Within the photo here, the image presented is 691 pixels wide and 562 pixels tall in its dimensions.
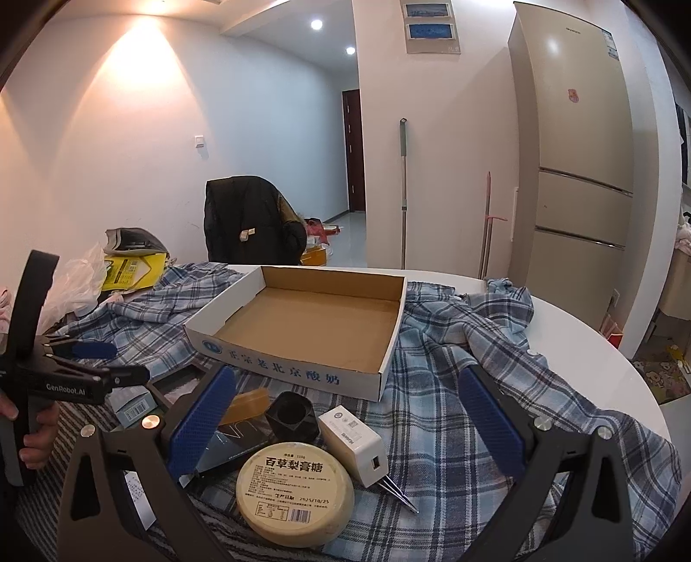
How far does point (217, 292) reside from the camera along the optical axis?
0.44m

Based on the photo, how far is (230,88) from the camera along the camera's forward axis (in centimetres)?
174.2

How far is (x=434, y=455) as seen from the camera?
0.17m

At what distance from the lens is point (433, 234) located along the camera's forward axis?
60.60 inches

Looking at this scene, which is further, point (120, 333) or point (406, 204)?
point (406, 204)

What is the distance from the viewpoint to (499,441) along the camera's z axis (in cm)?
6.7

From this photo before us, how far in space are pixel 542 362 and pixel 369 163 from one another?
1.57 m

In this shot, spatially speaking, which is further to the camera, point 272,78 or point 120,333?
point 272,78

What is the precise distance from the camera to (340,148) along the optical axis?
391.9 cm

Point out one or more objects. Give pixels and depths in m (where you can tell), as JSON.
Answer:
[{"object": "round white table", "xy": [583, 359]}, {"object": "white charger", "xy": [352, 437], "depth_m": 0.148}, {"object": "round yellow candy tin", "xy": [296, 493], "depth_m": 0.116}, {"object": "black cup", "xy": [292, 415], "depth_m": 0.188}, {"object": "empty cardboard tray", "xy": [302, 320], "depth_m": 0.356}]

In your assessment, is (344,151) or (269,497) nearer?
(269,497)

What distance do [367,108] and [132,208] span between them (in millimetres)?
1656

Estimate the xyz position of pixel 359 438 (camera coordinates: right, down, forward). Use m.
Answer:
(0.010, 0.093, 0.147)

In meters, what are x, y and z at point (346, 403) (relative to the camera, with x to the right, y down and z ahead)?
(0.002, 0.107, 0.234)

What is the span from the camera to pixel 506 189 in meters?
1.24

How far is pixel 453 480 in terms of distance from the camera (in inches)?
5.95

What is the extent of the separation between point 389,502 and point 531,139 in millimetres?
1321

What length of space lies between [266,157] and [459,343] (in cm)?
275.9
